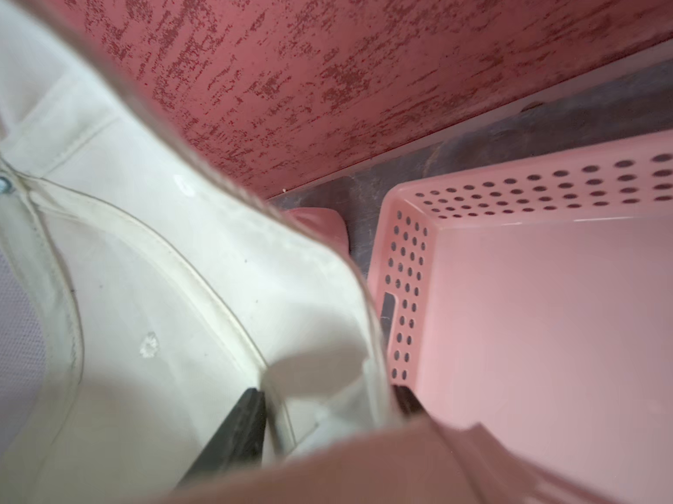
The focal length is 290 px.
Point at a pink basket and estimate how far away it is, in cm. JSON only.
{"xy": [560, 268], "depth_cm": 23.0}
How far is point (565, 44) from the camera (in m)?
0.27
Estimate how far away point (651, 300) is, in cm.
18.9
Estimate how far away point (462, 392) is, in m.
0.25
